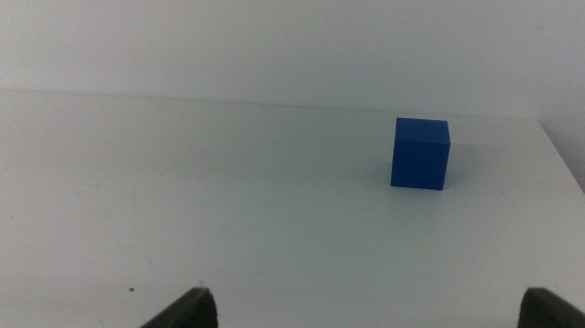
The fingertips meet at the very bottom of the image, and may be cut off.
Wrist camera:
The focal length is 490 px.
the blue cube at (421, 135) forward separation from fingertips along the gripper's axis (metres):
0.339
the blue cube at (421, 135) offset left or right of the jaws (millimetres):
right 65
